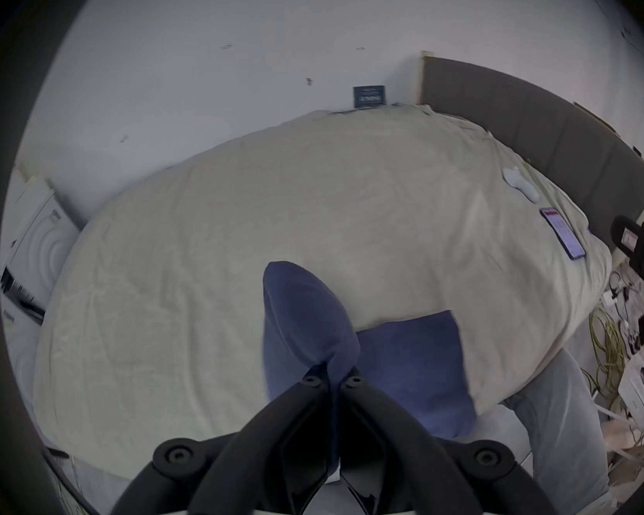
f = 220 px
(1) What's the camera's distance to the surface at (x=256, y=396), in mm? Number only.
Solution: 244
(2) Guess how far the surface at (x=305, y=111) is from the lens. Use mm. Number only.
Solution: 955
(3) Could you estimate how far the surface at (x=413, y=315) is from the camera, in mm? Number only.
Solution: 287
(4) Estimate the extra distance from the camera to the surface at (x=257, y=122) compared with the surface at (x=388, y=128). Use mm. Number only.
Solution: 257
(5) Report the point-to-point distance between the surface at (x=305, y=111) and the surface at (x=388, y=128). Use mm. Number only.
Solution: 505
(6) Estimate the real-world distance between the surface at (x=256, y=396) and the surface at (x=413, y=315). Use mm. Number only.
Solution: 244
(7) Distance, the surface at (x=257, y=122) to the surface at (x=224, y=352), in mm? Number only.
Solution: 1052
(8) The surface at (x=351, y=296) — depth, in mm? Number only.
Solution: 319
